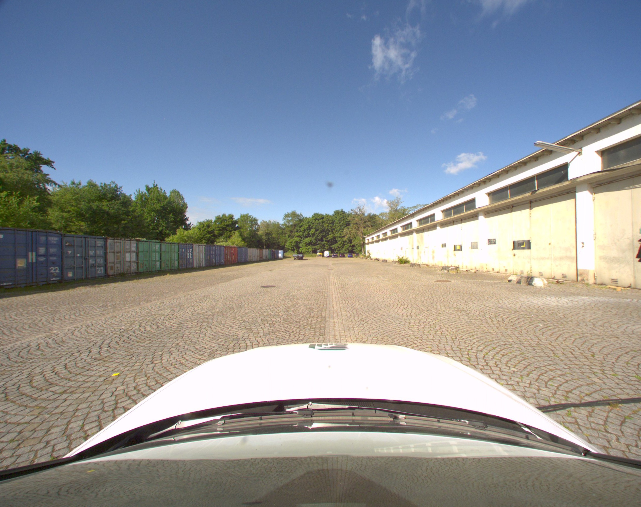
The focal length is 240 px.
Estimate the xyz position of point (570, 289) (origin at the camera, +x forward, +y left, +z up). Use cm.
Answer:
(800, -818, -122)

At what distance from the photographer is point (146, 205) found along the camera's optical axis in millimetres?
46756

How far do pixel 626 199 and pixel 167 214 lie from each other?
58.0m

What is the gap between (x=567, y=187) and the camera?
9.64 metres

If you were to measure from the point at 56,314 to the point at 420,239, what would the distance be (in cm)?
2608

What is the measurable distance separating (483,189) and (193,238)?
3397cm

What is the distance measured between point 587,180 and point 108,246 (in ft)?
79.8

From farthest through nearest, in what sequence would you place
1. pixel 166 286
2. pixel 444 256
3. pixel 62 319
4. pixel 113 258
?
pixel 444 256 → pixel 113 258 → pixel 166 286 → pixel 62 319

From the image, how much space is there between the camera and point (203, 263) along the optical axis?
26945mm

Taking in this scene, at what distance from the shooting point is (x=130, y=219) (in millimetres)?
40364

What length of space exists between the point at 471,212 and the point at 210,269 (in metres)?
23.6

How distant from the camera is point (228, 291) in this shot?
9763mm

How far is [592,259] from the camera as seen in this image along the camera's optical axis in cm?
890

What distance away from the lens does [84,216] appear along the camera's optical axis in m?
35.1

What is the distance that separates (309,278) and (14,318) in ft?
37.0

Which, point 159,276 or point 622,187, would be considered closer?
point 622,187

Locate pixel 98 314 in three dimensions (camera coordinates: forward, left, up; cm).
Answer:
(649, 613, -165)

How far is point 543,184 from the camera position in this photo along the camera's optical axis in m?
11.0

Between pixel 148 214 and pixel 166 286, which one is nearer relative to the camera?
pixel 166 286

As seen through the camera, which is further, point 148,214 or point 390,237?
point 148,214

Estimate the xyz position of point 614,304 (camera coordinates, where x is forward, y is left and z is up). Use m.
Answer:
(5.68, -6.86, -1.24)

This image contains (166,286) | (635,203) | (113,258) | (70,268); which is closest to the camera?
(635,203)

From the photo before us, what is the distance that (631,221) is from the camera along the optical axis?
7.71 metres
